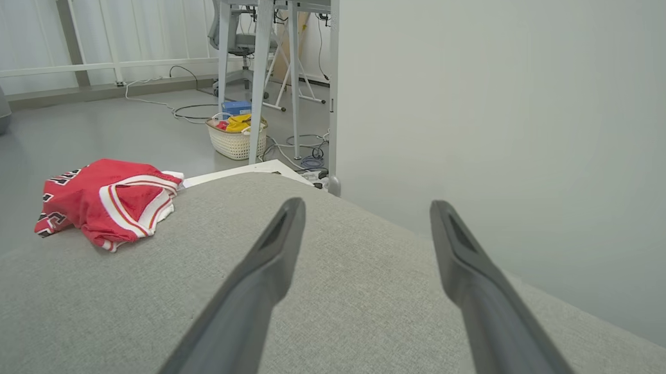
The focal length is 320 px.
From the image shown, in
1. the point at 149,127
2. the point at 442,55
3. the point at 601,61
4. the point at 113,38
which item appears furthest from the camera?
the point at 113,38

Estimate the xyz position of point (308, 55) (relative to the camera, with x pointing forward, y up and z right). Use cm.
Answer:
(307.4, 129.4, -23.8)

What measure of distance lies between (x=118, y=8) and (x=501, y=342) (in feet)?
10.696

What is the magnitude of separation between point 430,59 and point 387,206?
1.168 ft

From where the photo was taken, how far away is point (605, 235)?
451 millimetres

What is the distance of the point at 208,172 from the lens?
1.451 meters

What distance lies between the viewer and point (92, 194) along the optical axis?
42.2cm

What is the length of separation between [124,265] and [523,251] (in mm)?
618

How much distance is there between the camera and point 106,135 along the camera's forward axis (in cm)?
188.1

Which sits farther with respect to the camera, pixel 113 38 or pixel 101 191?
pixel 113 38

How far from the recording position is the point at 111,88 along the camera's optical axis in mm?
2616

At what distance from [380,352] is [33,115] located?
2.993 meters

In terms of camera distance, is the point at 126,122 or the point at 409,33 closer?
the point at 409,33

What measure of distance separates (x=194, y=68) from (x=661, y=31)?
330.1 cm

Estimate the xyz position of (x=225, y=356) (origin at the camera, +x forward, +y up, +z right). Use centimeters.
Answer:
(6.3, -3.3, -2.1)

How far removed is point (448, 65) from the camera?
0.542m

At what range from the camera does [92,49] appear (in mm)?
2453

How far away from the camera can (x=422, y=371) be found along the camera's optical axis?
0.259m

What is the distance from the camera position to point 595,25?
0.378m

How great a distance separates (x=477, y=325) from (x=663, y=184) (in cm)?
52.0

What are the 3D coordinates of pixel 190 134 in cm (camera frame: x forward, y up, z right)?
(190.4, 31.1, -83.9)

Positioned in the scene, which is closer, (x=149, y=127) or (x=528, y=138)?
(x=528, y=138)

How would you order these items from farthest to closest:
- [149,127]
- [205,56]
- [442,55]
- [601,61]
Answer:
[205,56]
[149,127]
[442,55]
[601,61]
